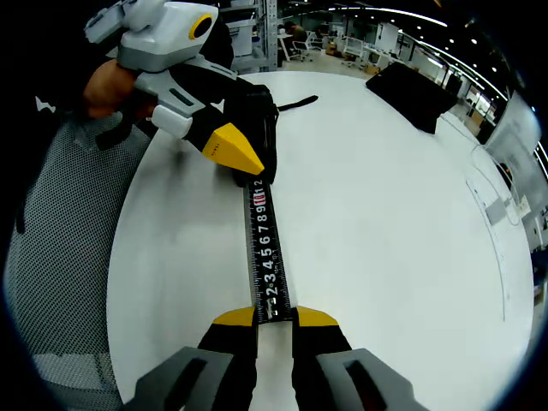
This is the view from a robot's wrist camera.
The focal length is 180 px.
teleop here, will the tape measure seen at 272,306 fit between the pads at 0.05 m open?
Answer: yes
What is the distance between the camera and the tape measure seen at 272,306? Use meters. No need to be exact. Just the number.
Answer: 0.11
